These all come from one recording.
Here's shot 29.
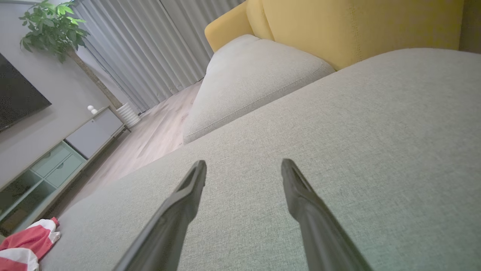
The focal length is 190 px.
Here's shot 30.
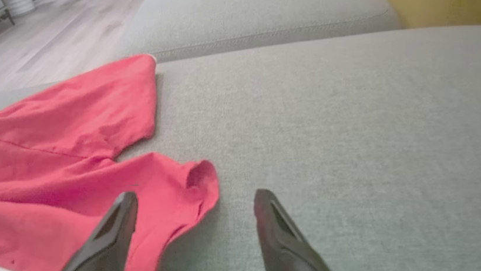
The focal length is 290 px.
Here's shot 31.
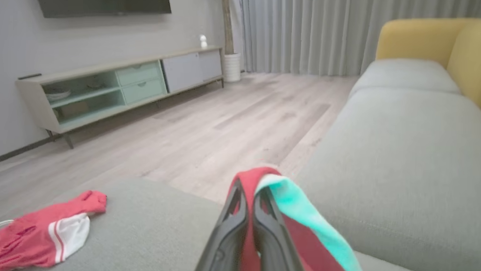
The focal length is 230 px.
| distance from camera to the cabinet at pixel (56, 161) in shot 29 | 1.81 m |
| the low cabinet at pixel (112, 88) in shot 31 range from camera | 1.99 m |
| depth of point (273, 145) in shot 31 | 1.52 m |
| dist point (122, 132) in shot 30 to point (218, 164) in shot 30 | 0.09 m |
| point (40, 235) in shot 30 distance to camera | 0.15 m |
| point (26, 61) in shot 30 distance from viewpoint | 1.66 m |
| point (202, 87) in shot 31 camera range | 3.35 m |
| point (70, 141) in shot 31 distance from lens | 1.76 m |
